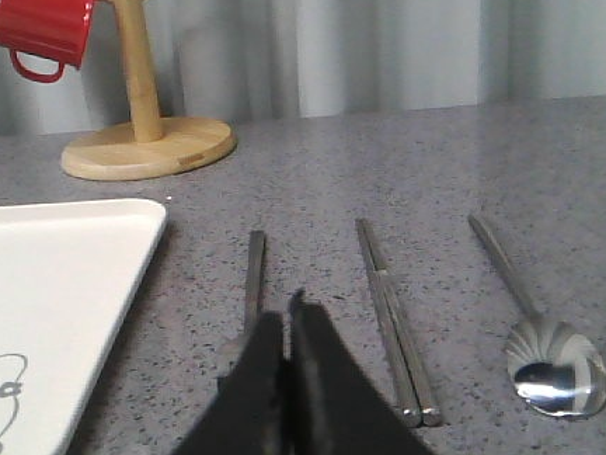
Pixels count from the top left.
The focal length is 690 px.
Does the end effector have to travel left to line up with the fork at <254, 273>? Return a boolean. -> true
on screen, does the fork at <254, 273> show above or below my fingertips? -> above
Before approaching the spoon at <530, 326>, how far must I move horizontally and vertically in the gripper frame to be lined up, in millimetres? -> right: 108 mm, down: 103 mm
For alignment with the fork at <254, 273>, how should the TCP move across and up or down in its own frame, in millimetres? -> left: 18 mm, down: 114 mm
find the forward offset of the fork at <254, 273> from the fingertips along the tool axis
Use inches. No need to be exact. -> 9 in
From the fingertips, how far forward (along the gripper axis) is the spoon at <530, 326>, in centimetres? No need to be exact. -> 17 cm
